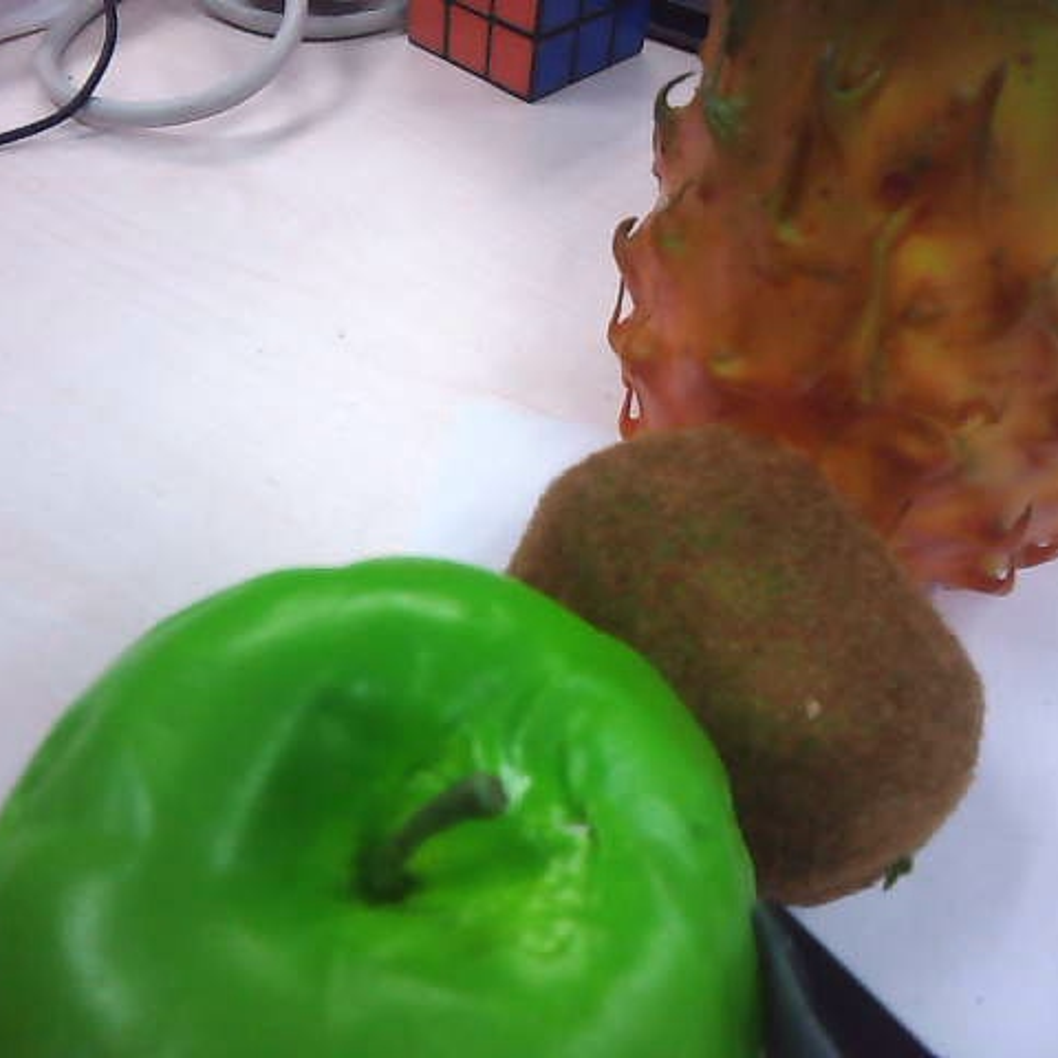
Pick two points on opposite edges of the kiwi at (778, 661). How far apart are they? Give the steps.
Actual size ≈ 6.3 cm
Endpoints: (613, 449), (922, 845)
Size in the image = sqrt((922 - 613)^2 + (845 - 449)^2) = 502 px
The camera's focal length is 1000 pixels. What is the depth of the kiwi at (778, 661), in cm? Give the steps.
Depth = focal length * actual size / size in the image = 1000 * 6.3 / 502 = 12.5 cm
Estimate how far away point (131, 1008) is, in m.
0.076
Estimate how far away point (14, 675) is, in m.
0.172
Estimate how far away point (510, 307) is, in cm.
24.3
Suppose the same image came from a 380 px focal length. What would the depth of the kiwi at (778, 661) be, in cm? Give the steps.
Depth = focal length * actual size / size in the image = 380 * 6.3 / 502 = 4.8 cm
